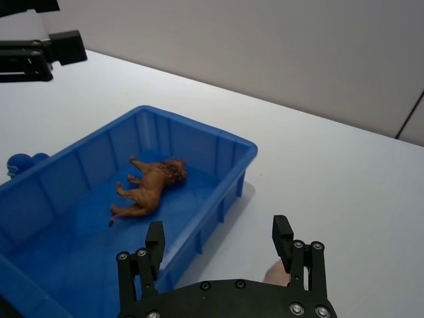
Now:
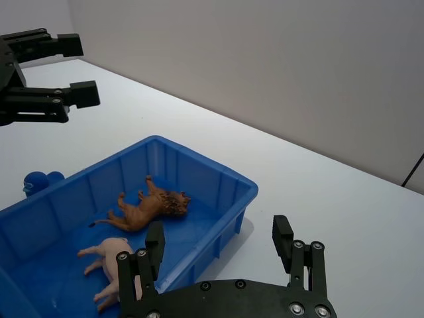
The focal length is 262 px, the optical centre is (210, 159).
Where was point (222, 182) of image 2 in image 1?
[220, 145]
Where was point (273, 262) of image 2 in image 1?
hidden
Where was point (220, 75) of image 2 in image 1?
[205, 40]
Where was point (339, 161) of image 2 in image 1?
[333, 120]
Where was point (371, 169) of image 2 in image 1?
[366, 125]
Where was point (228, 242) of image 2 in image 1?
[231, 206]
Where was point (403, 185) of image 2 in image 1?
[397, 137]
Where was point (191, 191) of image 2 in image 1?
[186, 159]
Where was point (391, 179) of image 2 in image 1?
[385, 132]
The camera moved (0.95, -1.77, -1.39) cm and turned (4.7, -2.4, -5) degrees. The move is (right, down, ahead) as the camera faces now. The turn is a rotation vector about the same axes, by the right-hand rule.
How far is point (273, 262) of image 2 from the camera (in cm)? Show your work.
Match in image 1: hidden, so can't triangulate
Depth by eye ≈ 31.3 cm
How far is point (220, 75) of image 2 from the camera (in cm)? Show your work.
Match in image 1: (205, 40)
Lens distortion: small
Without the rotation = (205, 40) rotated by (-4.7, 2.4, 5) degrees = (225, 65)
Disparity in y = 65 - 75 = -10 px
Pixels from centre = 65 - 159 = -94 px
Depth = (focal length × move down - pixels from centre × move ahead) / disparity = (262 × (-1.77) - (-94) × (-1.39)) / (-10) = (-463.74 - 130.66) / (-10) = -594.4 / (-10) = 59.4 cm
